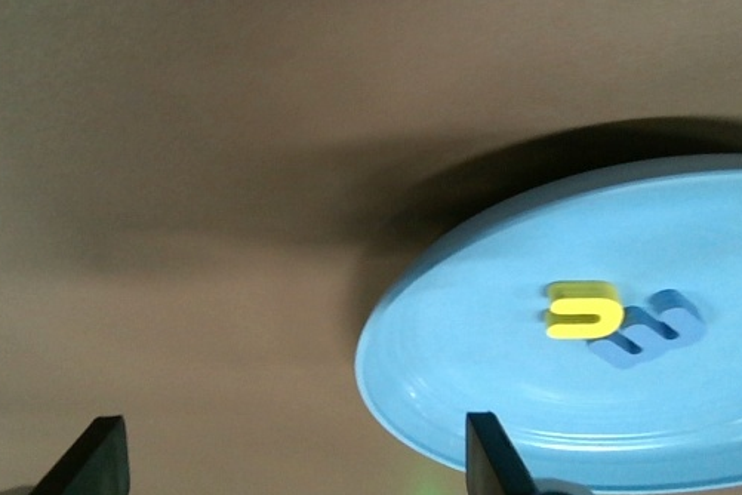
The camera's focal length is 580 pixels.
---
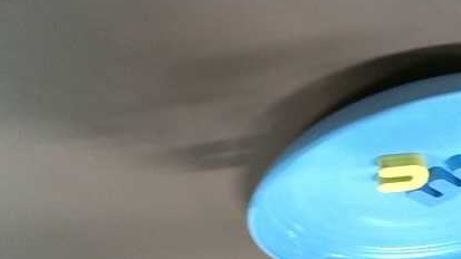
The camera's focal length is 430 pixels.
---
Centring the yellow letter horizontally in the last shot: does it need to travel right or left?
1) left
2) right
1) left
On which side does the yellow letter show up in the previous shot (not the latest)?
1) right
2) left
1) right
